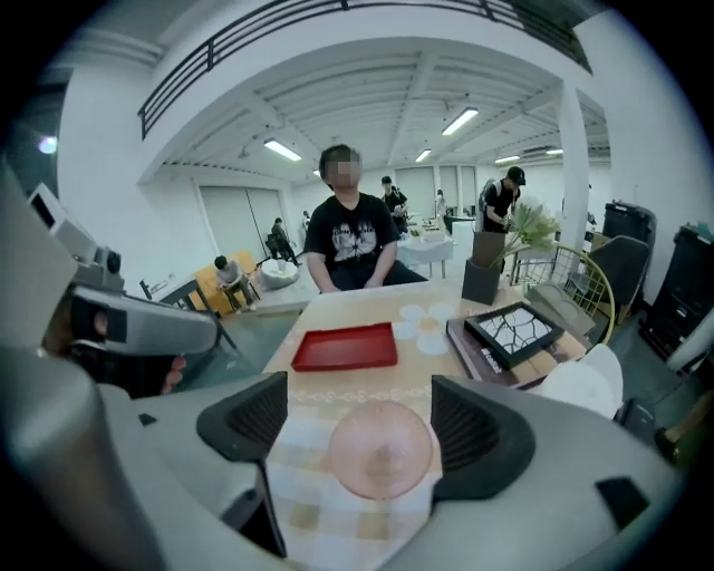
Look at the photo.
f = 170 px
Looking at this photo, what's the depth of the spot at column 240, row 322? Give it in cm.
193 cm
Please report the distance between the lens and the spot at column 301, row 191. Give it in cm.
471 cm
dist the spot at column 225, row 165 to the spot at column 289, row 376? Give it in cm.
416 cm
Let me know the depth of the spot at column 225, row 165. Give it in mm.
2357 mm
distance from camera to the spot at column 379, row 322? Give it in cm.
36 cm
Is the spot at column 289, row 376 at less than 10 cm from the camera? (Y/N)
N
